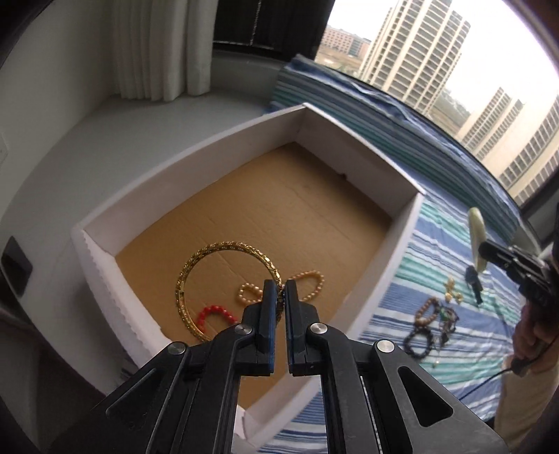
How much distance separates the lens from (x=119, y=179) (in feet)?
1.09

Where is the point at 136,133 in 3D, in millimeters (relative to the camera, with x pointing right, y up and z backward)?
(-344, 237, -401)

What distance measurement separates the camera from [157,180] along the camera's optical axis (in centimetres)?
24.3

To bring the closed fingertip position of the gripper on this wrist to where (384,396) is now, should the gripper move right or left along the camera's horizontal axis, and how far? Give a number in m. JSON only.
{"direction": "right", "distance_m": 0.033}

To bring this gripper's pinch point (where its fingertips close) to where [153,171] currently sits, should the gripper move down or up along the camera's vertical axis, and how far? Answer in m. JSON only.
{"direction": "up", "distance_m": 0.110}

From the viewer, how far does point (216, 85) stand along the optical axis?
0.54 meters

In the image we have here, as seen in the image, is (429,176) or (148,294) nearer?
(148,294)

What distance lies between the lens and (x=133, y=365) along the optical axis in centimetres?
19.3

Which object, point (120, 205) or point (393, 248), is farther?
point (393, 248)

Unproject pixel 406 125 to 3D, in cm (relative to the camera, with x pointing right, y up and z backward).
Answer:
(36.5, 29.7, -47.8)

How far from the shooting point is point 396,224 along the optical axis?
35.7 centimetres

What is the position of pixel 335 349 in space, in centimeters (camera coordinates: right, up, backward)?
(2.0, -4.1, -6.5)

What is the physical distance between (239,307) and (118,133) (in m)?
0.51

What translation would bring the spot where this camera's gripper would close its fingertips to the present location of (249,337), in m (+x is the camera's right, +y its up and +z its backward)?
(-0.010, -0.005, 0.057)

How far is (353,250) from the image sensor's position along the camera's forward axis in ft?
1.16

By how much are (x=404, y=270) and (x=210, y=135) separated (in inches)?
19.68

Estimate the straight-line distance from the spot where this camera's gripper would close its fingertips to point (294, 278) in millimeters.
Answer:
179

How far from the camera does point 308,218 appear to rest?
367mm

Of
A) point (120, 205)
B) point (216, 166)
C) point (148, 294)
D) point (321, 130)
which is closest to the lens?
point (120, 205)

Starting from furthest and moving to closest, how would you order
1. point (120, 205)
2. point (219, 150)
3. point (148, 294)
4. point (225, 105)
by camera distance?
point (225, 105) → point (219, 150) → point (148, 294) → point (120, 205)

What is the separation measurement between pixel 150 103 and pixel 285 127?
43.2cm

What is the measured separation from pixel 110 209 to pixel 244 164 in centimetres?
25.9

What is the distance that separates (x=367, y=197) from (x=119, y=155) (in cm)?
55.4

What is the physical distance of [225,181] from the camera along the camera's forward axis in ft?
1.21

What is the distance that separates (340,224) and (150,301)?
1.092 ft

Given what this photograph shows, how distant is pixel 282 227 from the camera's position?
346 mm

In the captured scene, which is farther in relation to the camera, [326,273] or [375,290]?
[326,273]
